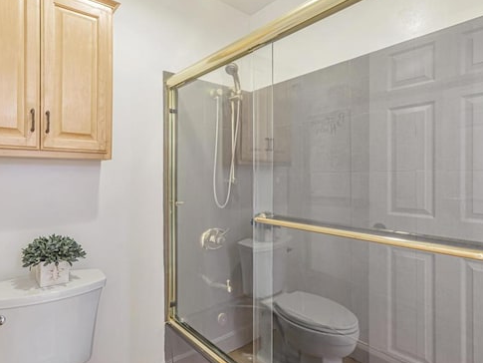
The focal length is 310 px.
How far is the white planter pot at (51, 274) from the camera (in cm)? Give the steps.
Opposite edges: (31, 271), (71, 266)
True size ≈ 17.1 cm
Apparent size = √((71 − 31)² + (271 − 266)²) = 40 px
Depth = focal length × true size / apparent size = 310 × 17.1 / 40 = 132.5 cm
